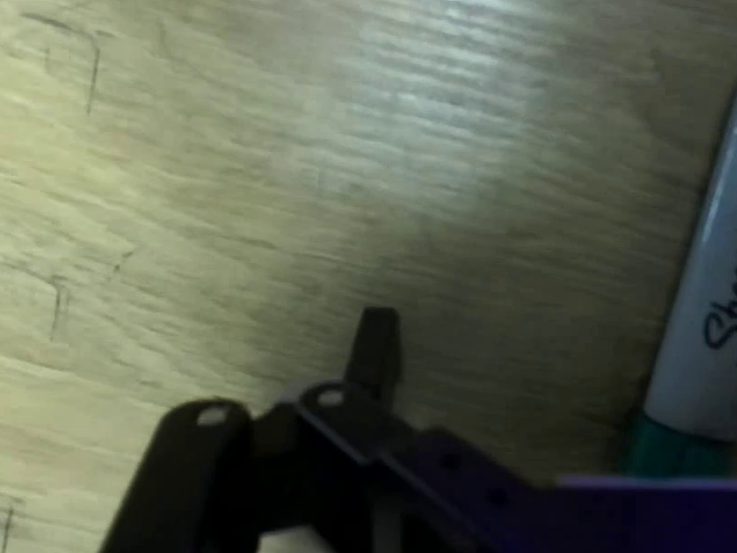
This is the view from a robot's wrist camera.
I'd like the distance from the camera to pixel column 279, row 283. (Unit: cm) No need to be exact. 16
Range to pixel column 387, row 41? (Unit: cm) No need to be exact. 15
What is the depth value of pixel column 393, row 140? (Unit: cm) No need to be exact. 16
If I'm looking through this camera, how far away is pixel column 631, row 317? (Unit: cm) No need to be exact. 15
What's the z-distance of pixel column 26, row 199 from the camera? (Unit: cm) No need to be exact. 17
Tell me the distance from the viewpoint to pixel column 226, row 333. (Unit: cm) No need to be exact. 17
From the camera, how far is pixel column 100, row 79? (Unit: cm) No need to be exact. 17
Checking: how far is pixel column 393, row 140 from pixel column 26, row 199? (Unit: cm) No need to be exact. 9
